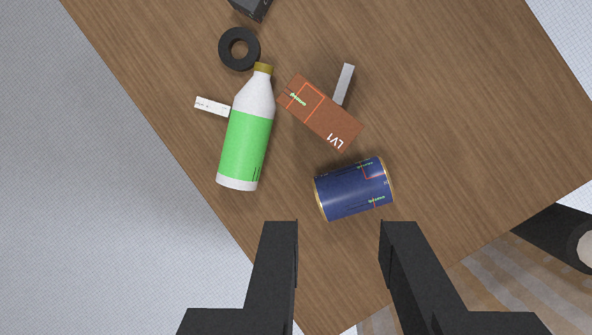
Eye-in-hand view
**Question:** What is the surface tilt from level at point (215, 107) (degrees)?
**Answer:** 0 degrees

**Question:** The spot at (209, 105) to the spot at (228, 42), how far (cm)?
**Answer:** 10.2 cm

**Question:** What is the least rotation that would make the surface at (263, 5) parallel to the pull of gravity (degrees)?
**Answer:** 0 degrees

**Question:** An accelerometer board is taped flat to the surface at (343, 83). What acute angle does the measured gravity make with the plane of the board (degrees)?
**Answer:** 90 degrees

